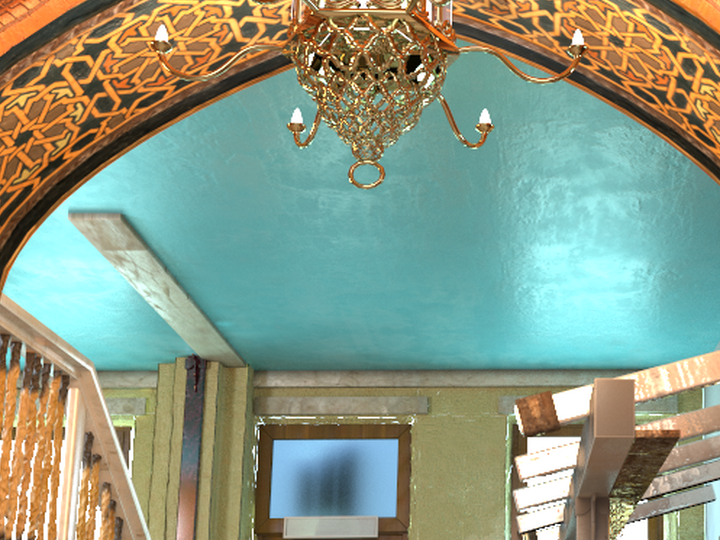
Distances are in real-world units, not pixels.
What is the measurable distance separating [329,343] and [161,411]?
73.9 inches

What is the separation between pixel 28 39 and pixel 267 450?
25.7 ft

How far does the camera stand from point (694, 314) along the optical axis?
33.9 feet

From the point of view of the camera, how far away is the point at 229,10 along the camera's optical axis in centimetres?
558

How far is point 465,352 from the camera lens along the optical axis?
11.7 m

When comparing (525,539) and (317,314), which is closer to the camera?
(525,539)

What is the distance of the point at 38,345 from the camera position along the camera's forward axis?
21.6ft

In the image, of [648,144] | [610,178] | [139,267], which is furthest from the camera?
[139,267]

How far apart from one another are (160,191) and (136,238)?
2.66 ft

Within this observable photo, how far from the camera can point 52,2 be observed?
500cm

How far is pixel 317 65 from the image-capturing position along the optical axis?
12.8 feet

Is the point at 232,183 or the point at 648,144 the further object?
the point at 232,183

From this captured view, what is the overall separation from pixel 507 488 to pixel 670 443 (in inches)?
274

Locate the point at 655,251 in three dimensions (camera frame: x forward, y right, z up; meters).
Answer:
(8.93, 2.14, 0.15)

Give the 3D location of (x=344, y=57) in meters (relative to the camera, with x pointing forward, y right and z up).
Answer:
(3.85, -0.05, 0.62)

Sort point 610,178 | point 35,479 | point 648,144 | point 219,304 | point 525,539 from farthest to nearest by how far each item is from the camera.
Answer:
1. point 219,304
2. point 525,539
3. point 610,178
4. point 648,144
5. point 35,479

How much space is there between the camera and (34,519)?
651 centimetres

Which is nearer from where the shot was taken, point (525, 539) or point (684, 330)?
point (525, 539)

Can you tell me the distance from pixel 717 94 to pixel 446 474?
7489 millimetres

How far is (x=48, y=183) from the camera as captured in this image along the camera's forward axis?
5892 millimetres

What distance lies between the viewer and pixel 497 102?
6.91m

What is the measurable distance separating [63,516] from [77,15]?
2.92 meters

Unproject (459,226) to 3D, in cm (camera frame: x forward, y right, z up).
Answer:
(867, 68, 30)
